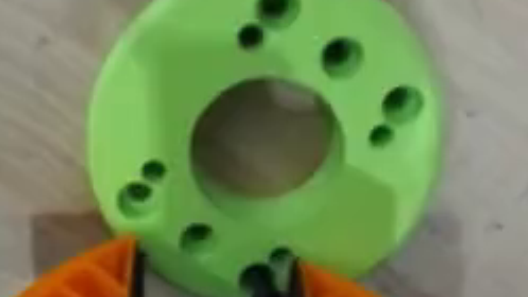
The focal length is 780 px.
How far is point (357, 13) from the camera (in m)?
0.18
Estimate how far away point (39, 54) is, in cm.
20.1
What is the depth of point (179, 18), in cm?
19.3
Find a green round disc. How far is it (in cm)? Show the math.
Pixel: (266, 18)
Endpoints: (89, 164), (435, 87)
Size in the image = √((435 - 89)² + (164 - 87)²) = 354 px
Real size ≈ 8.7 cm
Depth = focal length × real size / size in the image = 780 × 8.7 / 354 = 19.2 cm
